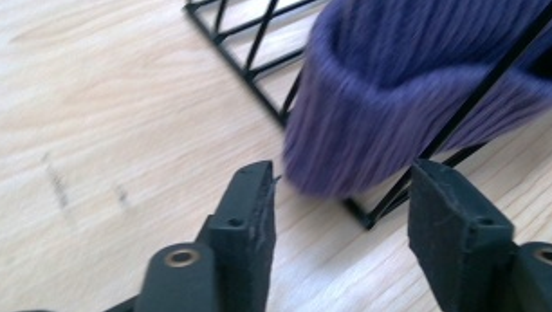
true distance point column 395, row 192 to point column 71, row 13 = 203 mm
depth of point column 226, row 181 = 171 mm
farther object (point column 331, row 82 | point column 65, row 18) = point column 65, row 18
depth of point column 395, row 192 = 146 mm
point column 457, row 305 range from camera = 71 mm
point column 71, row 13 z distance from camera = 229 mm
